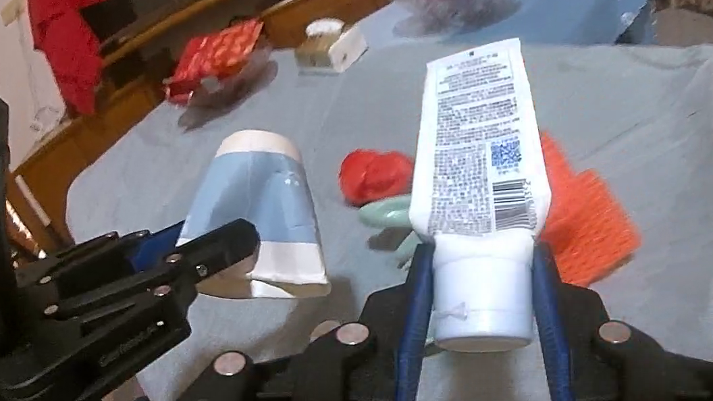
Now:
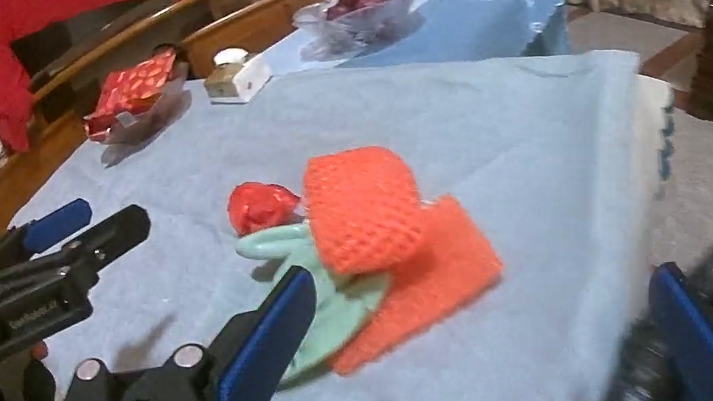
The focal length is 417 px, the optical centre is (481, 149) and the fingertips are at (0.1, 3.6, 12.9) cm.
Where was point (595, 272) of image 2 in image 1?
out of view
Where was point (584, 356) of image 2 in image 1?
out of view
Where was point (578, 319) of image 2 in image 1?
out of view
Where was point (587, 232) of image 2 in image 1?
out of view
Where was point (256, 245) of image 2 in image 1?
[386, 214]
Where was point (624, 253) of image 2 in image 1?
out of view
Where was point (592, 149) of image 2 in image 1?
[712, 138]
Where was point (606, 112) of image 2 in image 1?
out of view
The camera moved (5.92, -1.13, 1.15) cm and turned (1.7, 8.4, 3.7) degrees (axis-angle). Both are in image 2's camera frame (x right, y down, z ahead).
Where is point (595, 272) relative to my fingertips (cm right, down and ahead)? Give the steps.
Same point in image 1: out of view, so can't triangulate
Depth by eye ≈ 23.9 cm
Right of the camera ≈ 6.9 cm
Down from the camera ≈ 7.5 cm
Offset = (right, down, depth) − fingertips = (6.9, 7.5, 23.9) − (0.1, 3.6, 12.9) = (6.8, 3.9, 11.0) cm
Between the fingers? no
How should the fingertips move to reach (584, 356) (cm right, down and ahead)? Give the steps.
Same point in image 1: out of view, so can't triangulate
Depth by eye ≈ 19.7 cm
Right of the camera ≈ 5.5 cm
Down from the camera ≈ 11.0 cm
Offset = (right, down, depth) − fingertips = (5.5, 11.0, 19.7) − (0.1, 3.6, 12.9) = (5.4, 7.4, 6.8) cm
Between the fingers? no
